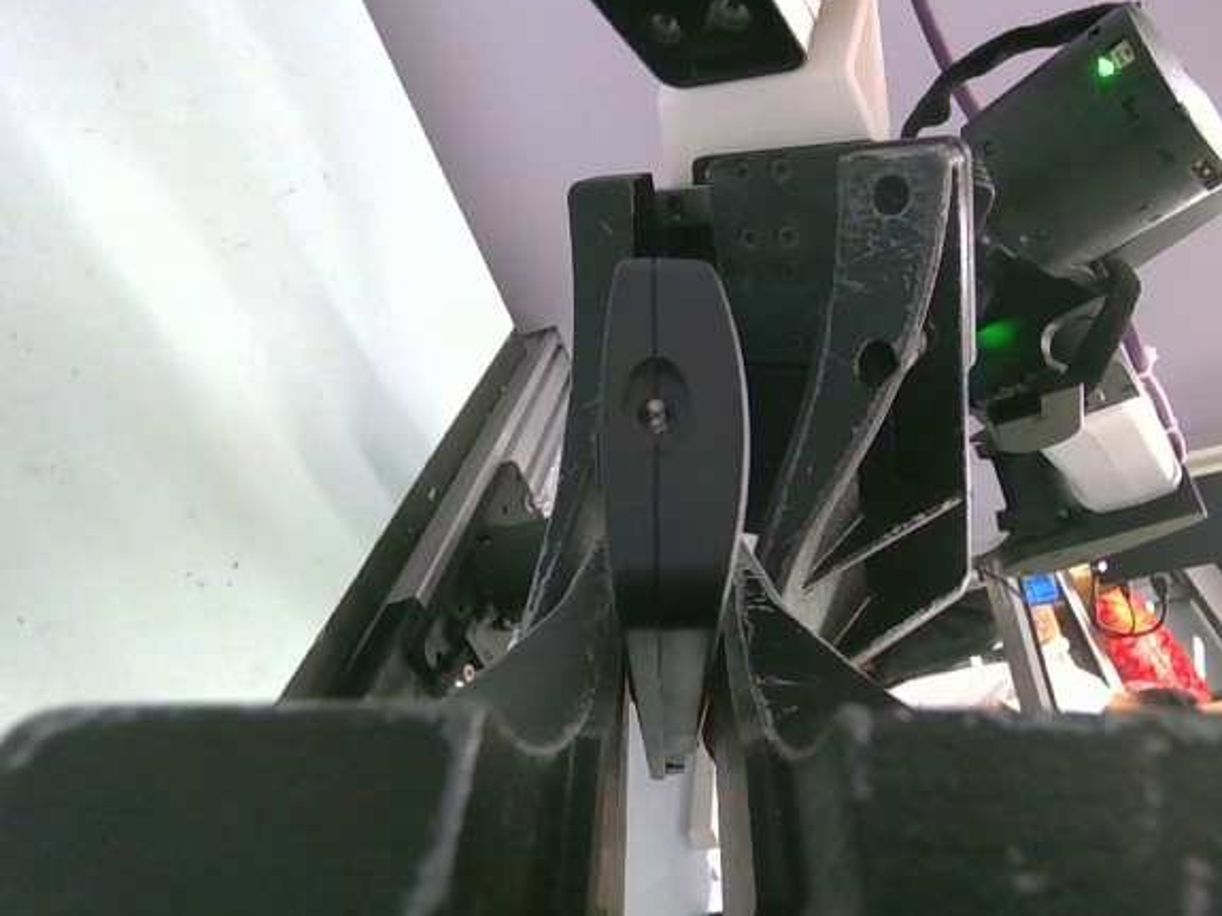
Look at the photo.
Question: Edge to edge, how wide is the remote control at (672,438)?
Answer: About 1.5 cm.

